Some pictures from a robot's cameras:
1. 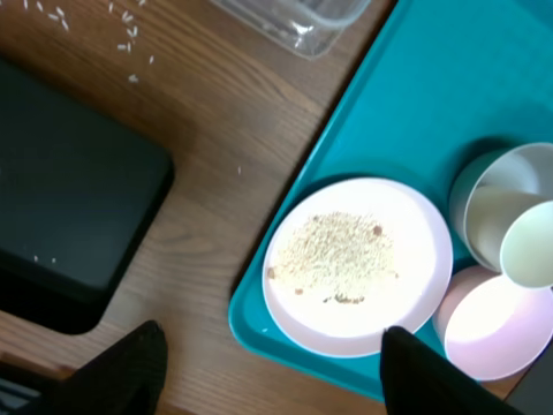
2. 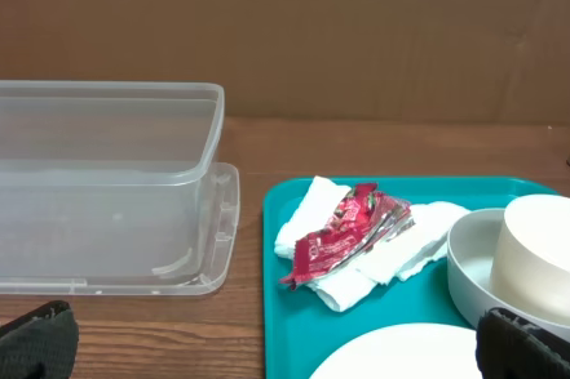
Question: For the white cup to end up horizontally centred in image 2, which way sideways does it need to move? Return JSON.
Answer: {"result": "left"}

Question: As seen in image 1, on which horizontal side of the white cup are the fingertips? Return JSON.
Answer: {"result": "left"}

